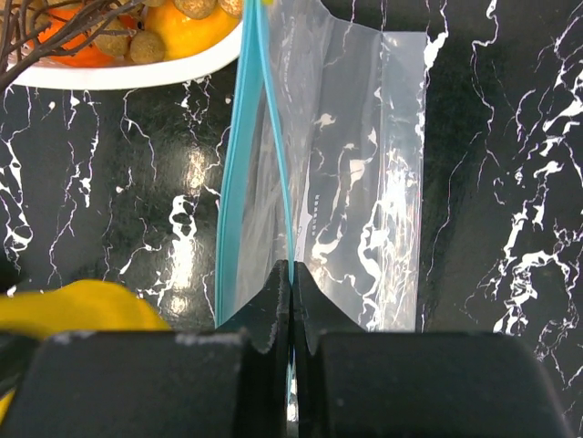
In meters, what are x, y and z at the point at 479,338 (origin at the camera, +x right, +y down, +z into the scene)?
(0.018, 0.011, 0.034)

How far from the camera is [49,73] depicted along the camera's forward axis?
0.704 feet

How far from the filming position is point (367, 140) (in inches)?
11.63

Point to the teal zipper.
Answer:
[235, 173]

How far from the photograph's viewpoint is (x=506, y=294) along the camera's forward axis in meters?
0.313

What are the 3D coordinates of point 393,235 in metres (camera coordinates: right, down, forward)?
(0.085, 0.011, 0.310)

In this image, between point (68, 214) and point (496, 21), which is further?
point (68, 214)

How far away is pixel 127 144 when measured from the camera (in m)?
0.309

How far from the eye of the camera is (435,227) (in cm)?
30.6

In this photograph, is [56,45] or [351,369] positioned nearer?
[351,369]

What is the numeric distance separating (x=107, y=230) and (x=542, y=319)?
40.2cm

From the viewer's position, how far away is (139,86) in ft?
0.701

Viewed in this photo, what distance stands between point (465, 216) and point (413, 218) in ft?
0.144

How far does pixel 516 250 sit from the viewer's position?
12.02 inches

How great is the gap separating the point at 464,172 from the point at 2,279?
438 millimetres

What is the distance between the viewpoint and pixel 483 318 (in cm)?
31.9

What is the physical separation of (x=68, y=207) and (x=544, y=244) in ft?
1.386

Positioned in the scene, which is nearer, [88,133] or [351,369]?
[351,369]
